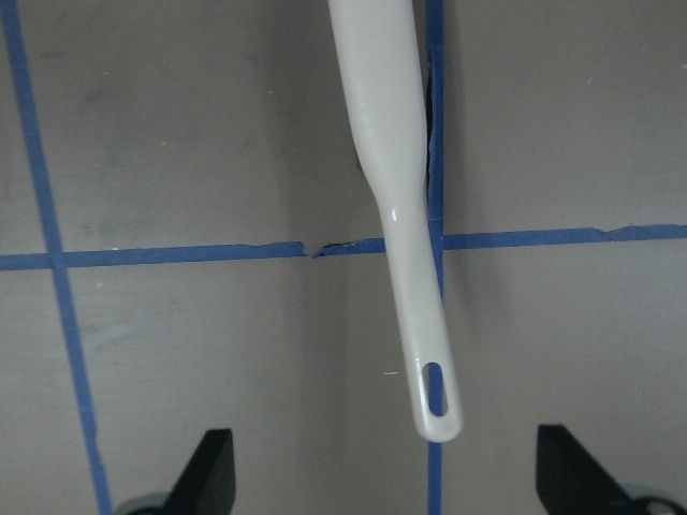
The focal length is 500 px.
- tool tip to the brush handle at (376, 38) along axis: 3.5 inches.
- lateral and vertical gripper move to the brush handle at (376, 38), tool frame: Right by 0.1 inches, up by 6.1 inches.
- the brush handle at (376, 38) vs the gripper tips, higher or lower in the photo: Higher.
